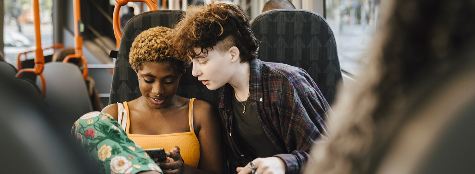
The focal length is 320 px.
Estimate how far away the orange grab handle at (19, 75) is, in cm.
250.8
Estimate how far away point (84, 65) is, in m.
3.375
